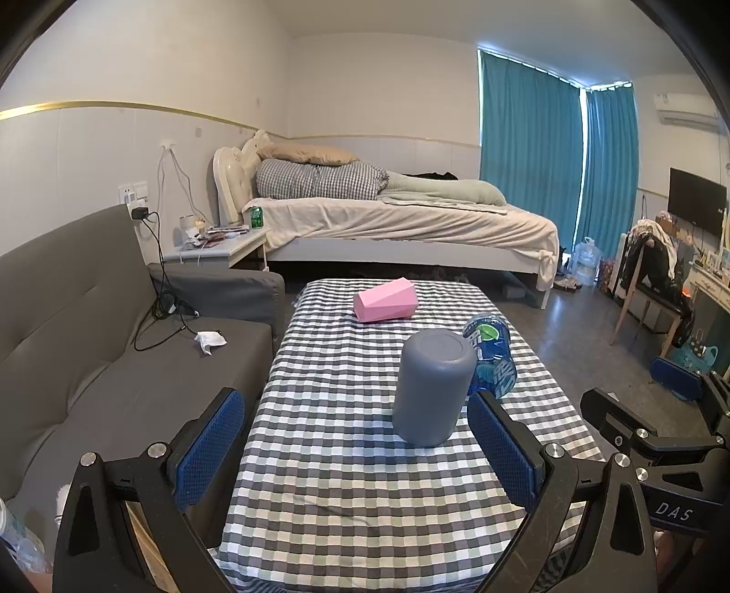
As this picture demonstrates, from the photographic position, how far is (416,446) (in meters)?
0.252

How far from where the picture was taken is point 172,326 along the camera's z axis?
2.633 ft

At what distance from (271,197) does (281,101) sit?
5.021ft

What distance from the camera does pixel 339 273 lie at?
6.424ft

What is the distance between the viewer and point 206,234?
118.7 cm

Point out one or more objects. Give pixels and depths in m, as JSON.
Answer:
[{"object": "grey cup", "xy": [432, 387], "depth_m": 0.221}, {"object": "table", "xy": [365, 502], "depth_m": 0.198}]

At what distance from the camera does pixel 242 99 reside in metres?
1.477

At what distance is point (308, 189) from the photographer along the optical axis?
1.574 meters

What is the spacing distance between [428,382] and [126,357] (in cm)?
86.7

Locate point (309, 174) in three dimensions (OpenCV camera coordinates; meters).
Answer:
(-0.283, -0.862, 1.589)

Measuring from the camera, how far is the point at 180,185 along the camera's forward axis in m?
1.098

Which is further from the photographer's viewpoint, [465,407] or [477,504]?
[465,407]

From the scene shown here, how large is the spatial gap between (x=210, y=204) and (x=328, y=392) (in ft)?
5.042

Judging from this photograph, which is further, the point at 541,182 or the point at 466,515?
the point at 541,182

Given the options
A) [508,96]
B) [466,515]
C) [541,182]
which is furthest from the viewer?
[541,182]

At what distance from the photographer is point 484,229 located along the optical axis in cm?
142.7

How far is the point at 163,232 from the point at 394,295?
116.5cm

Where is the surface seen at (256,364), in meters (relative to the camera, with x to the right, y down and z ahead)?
(-0.277, 0.147, 0.755)
